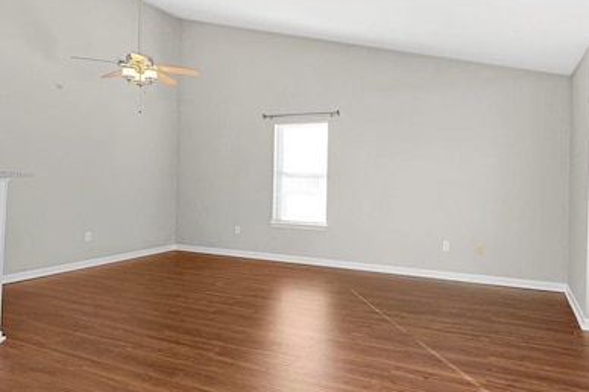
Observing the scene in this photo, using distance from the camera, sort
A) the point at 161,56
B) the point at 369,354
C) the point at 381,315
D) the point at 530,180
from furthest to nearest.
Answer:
the point at 161,56 > the point at 530,180 > the point at 381,315 > the point at 369,354

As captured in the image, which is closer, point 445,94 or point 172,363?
point 172,363

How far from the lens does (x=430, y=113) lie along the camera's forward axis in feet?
15.3

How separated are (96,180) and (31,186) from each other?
78cm

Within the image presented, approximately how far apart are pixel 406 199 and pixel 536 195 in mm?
1499

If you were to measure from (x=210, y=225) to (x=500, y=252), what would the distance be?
422cm

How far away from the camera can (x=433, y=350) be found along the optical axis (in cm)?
270

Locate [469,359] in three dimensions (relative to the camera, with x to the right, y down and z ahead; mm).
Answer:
(1157, 1068, 2518)

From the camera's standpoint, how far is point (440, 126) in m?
4.61

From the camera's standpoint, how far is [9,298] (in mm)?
4272

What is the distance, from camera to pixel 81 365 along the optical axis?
274 centimetres

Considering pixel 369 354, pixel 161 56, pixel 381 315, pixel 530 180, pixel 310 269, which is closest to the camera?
pixel 369 354

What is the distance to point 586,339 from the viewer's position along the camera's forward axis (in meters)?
2.71

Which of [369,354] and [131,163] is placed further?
[131,163]

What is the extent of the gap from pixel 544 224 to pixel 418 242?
57.0 inches

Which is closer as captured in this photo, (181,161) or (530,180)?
(530,180)

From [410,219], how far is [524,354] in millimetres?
2440

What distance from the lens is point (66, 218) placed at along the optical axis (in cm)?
537

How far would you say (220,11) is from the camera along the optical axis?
207 inches

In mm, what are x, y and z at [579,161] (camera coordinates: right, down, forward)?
(2577, -308, 3259)

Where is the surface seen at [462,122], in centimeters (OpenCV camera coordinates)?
(199, -87, 448)

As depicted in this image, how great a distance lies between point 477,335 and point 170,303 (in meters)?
2.71

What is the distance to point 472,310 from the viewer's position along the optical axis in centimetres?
349
